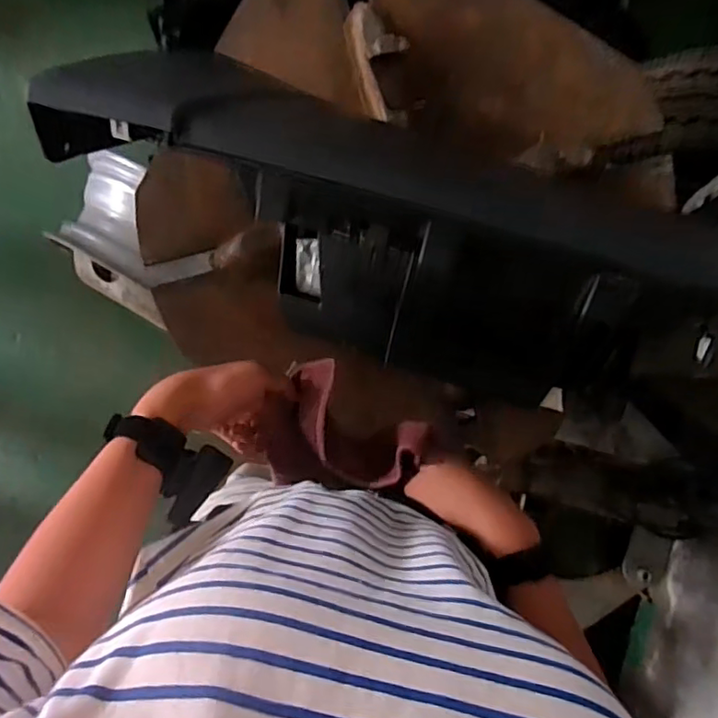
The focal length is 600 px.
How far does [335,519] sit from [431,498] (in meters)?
0.151

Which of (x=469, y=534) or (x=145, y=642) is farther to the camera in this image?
(x=469, y=534)

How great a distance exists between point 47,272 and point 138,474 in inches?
41.70

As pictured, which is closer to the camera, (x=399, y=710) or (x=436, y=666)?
(x=399, y=710)

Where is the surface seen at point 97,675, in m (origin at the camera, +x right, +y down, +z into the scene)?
(-0.092, 0.111, 0.194)

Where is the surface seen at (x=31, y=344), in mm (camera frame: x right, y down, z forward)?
(-713, -19, 1305)

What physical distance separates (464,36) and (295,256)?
360 mm

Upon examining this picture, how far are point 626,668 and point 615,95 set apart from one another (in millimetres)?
1185

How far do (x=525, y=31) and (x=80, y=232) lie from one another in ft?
2.286

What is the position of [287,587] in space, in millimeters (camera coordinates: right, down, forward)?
(-31, 99, 245)

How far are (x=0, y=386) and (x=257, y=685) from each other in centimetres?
133.0

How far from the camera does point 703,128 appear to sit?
913 millimetres

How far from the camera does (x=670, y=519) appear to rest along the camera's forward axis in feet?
3.057

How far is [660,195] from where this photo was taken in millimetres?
749

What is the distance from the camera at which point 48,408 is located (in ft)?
4.242

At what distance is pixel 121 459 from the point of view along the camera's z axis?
43.0cm

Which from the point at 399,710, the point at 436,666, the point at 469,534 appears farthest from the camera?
the point at 469,534

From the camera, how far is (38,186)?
1.352 metres

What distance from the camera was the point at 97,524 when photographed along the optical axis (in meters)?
0.402

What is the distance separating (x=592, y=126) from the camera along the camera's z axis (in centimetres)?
75.1

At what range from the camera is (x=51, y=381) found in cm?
130.0

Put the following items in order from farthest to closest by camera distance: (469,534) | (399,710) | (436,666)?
1. (469,534)
2. (436,666)
3. (399,710)
